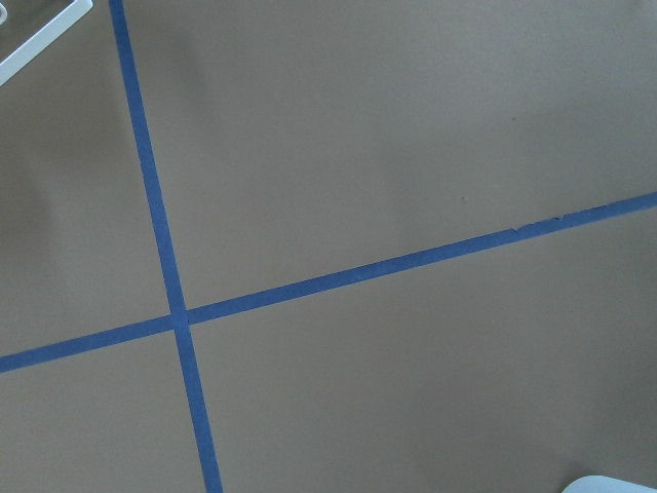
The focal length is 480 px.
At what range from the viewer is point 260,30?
1.142ft

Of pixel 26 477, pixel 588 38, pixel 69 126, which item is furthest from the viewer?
pixel 588 38

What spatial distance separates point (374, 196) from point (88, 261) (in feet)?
0.644

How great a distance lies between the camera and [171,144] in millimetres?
332

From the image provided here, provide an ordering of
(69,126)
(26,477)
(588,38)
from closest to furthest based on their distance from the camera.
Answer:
(26,477)
(69,126)
(588,38)

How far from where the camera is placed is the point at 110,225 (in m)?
0.321

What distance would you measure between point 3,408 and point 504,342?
326 mm

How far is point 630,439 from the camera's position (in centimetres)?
31.1

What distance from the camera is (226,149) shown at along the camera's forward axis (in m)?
0.333

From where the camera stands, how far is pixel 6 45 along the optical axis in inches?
13.22

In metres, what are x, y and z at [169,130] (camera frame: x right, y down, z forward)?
(-0.111, -0.083, 0.333)

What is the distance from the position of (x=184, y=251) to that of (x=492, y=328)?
0.212 m

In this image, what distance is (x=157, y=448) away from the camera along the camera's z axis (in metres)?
0.300

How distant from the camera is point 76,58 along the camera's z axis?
339 mm

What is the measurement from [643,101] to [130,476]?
438 mm

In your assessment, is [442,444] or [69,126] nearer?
[442,444]

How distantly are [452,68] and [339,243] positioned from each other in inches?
6.09

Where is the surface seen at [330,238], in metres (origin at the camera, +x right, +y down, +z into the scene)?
(0.001, -0.007, 0.325)

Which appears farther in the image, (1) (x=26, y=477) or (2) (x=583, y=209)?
(2) (x=583, y=209)

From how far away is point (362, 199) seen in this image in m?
0.330

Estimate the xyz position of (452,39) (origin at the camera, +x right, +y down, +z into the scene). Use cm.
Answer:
(9.1, -15.5, 35.2)

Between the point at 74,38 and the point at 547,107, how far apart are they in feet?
1.132

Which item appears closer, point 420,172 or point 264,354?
point 264,354
